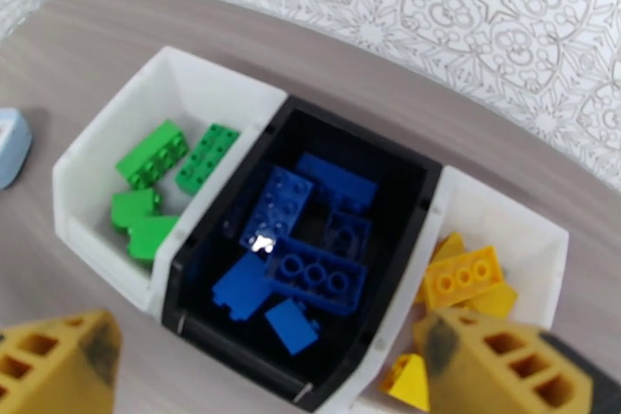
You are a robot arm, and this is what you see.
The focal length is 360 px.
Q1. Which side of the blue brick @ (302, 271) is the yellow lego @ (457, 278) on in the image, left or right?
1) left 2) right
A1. 2

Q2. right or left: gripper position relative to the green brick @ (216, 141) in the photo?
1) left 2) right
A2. 2

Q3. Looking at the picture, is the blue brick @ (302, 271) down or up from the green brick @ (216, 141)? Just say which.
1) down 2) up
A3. 1

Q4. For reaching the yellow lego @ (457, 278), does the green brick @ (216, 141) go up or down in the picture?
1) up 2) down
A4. 2

